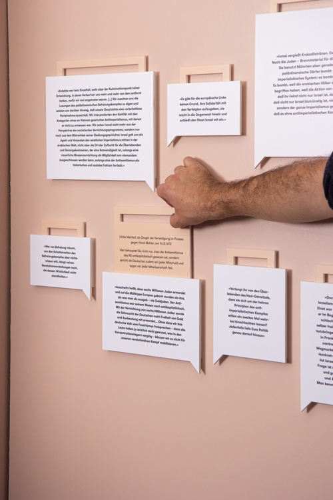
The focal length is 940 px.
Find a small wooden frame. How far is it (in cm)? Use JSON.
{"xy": [102, 63], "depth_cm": 145.3}
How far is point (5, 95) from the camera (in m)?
1.550
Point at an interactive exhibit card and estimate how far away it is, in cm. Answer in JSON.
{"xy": [100, 127], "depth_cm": 146.5}
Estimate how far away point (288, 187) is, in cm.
124.9
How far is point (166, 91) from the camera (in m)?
1.415
